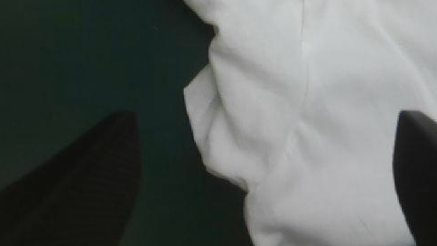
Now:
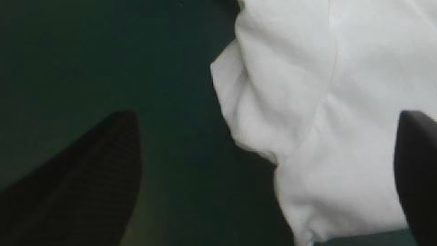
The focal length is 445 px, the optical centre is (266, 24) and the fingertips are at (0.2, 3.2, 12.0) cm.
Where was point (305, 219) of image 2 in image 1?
out of view
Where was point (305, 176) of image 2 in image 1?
[275, 204]
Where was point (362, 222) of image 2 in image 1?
out of view
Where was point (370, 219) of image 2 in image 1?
out of view
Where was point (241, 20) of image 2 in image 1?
[215, 45]
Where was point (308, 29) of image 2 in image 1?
[281, 55]
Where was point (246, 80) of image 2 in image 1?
[219, 105]
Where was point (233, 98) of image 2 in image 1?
[205, 123]
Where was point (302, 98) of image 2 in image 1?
[274, 124]
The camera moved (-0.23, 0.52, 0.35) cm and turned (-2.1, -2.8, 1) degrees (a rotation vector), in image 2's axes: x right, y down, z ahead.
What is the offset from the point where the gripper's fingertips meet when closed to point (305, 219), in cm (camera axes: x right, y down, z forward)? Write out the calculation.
Same point in image 1: out of view, so can't triangulate
Depth: about 21.2 cm
Right of the camera = (x - centre x) * depth / focal length = (305 - 266) * 21.2 / 445 = 1.9 cm
Down from the camera = (y - centre y) * depth / focal length = (219 - 24) * 21.2 / 445 = 9.3 cm
Offset = (right, down, depth) - fingertips = (1.9, 9.3, 21.2) - (0.2, 3.2, 12.0) = (1.7, 6.1, 9.2) cm
Between the fingers? no
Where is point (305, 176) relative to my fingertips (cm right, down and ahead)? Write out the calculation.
Same point in image 1: (275, 204)
Lens distortion: small
Without the rotation = (275, 204) rotated by (2.1, 2.8, -1) degrees = (299, 185)
Shift in y = 185 - 176 = 9 px, too small to triangulate
Depth: about 21.3 cm
Right of the camera = (x - centre x) * depth / focal length = (305 - 266) * 21.3 / 445 = 1.9 cm
Down from the camera = (y - centre y) * depth / focal length = (176 - 24) * 21.3 / 445 = 7.3 cm
Offset = (right, down, depth) - fingertips = (1.9, 7.3, 21.3) - (0.2, 3.2, 12.0) = (1.7, 4.1, 9.3) cm
Between the fingers? no
